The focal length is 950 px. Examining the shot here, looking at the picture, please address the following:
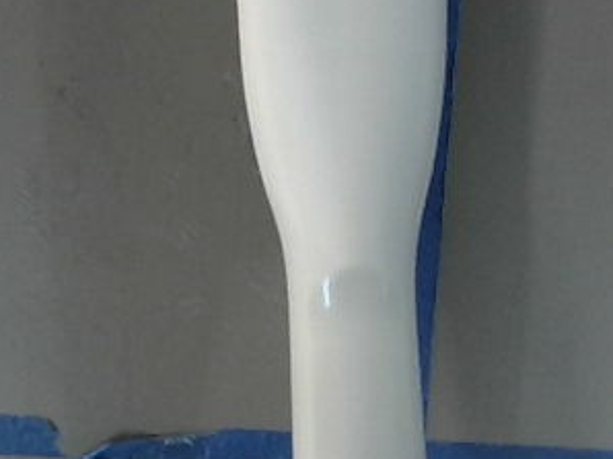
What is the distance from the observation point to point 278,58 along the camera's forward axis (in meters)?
0.173

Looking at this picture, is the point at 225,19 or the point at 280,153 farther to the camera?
the point at 225,19

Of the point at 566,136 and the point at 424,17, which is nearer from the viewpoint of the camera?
the point at 424,17

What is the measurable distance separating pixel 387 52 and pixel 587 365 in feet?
0.339

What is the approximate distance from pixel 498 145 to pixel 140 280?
92 mm

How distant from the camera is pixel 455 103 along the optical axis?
0.749ft

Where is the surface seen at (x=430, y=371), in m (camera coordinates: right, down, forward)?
(0.030, 0.035, 0.234)

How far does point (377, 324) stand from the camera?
0.181 meters

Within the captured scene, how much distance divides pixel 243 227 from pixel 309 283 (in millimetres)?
58

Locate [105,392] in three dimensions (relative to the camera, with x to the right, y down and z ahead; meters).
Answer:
(-0.049, 0.040, 0.229)

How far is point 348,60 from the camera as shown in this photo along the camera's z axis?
175mm

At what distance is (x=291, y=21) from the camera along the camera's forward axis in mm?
173

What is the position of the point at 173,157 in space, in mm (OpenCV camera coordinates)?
(-32, -17, 225)

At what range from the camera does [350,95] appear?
6.92 inches

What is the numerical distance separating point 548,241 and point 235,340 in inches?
3.12

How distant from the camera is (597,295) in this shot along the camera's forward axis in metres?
0.235

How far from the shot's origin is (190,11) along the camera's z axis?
0.222 m

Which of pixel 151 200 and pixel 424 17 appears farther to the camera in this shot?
pixel 151 200

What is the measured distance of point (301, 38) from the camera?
0.173 metres

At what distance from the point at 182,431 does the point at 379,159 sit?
0.093 metres
